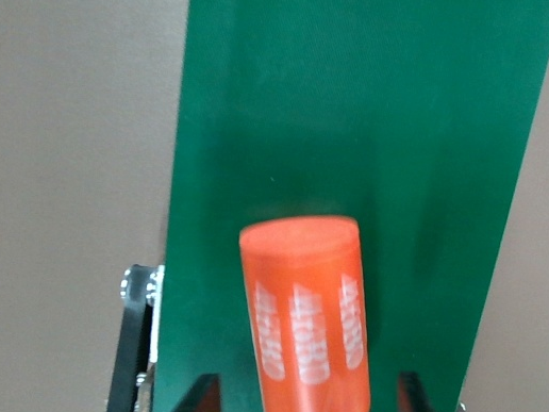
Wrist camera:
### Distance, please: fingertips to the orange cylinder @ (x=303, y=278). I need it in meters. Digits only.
0.057

